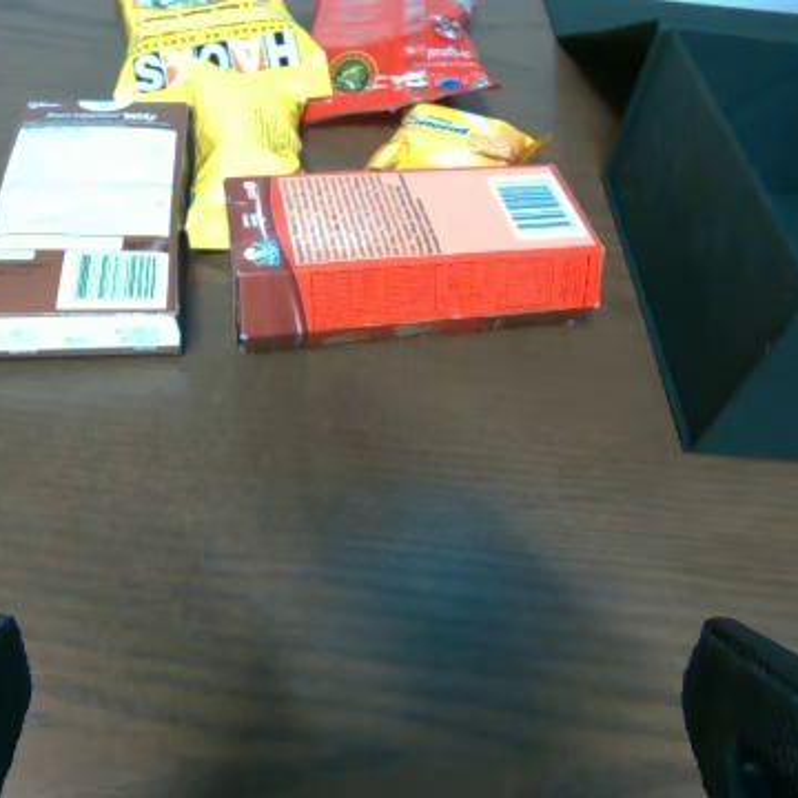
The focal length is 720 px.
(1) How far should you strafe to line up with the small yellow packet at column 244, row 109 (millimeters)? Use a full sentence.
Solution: Lining my fingers up with the small yellow packet at column 244, row 109 takes a sideways move of 49 millimetres to the left.
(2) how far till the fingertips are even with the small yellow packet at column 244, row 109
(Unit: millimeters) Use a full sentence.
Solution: Ignoring sideways offset, the small yellow packet at column 244, row 109 is ahead of the fingertips along the approach axis by 281 millimetres.
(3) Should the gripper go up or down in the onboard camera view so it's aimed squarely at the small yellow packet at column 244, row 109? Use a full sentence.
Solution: To point straight at the small yellow packet at column 244, row 109, the robot's hand shifts in its camera picture up.
